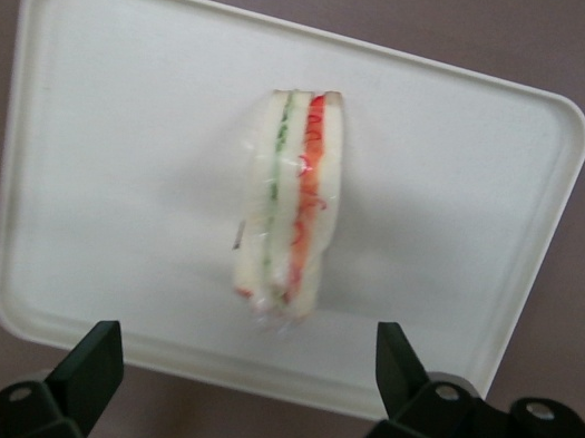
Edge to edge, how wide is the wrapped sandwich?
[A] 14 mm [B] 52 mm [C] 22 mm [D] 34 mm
B
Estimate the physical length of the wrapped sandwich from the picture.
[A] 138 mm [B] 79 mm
A
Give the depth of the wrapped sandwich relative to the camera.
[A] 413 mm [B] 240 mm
B
